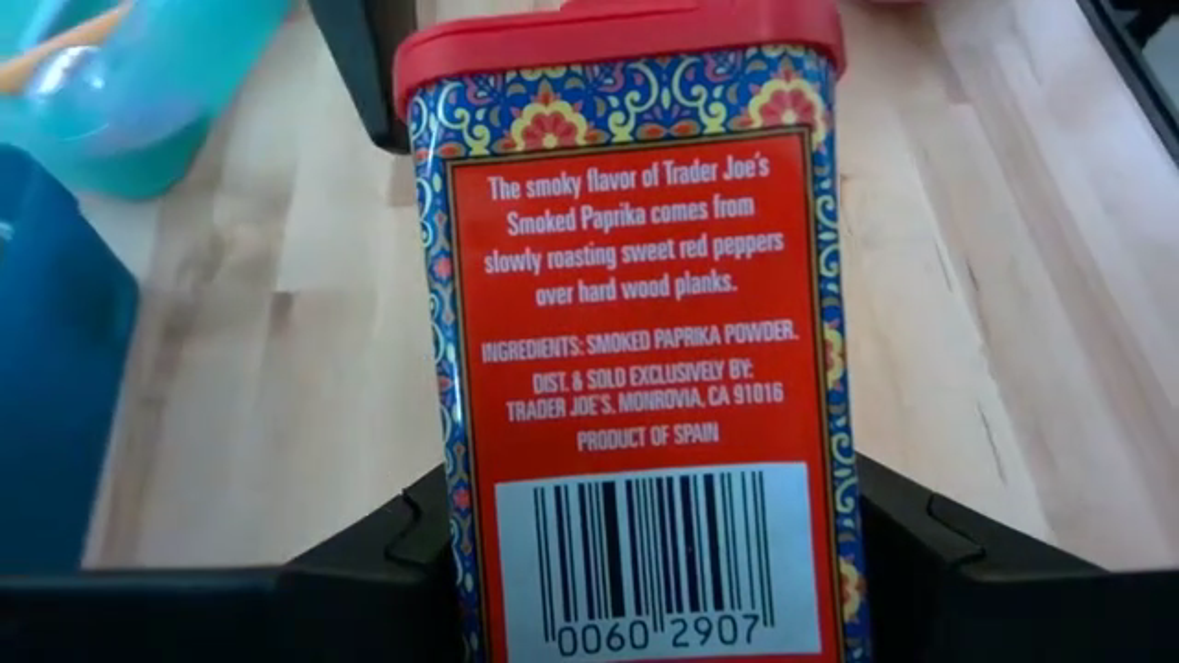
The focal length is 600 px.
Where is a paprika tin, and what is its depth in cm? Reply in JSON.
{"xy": [643, 314], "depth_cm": 6.0}
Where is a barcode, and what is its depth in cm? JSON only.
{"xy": [658, 562], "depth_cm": 6.0}
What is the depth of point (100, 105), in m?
0.231
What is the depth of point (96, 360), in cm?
22.4
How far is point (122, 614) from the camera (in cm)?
3.4
